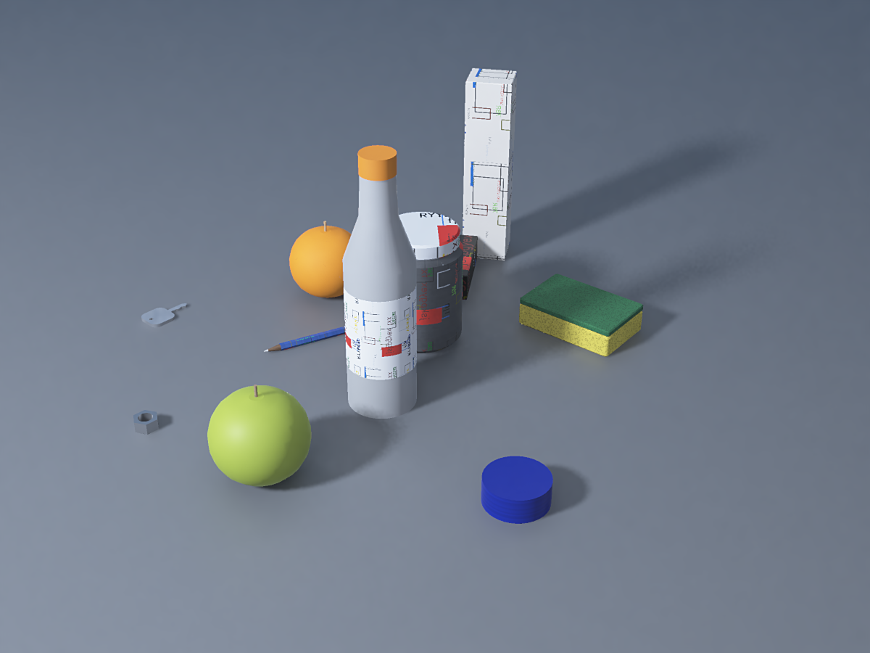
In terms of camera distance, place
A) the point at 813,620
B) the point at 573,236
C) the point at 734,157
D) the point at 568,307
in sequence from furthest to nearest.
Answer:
1. the point at 734,157
2. the point at 573,236
3. the point at 568,307
4. the point at 813,620

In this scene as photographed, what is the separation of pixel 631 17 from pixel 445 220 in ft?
3.462

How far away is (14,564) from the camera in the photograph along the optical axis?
86.1 cm

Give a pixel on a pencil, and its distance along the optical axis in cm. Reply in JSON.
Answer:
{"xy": [308, 339], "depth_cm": 111.4}

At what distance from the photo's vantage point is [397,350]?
985mm

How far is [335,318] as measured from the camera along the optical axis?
1.157 meters

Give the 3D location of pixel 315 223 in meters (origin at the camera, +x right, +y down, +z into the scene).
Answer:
(-0.134, -0.115, 1.333)

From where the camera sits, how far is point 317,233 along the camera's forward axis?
1.163 m

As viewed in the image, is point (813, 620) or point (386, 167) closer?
point (813, 620)

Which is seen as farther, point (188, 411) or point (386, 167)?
point (188, 411)

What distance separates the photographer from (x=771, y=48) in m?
1.865

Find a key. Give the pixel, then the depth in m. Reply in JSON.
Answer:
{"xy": [161, 315], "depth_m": 1.153}

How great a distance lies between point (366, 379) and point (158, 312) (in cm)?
27.2

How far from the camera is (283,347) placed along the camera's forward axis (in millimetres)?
1104

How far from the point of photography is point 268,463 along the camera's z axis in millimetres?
899

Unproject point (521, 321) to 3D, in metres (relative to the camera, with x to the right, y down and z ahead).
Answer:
(0.083, -0.005, 1.146)

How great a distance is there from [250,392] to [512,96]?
0.435 meters

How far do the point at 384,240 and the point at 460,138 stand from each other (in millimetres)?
636

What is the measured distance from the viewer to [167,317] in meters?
1.151
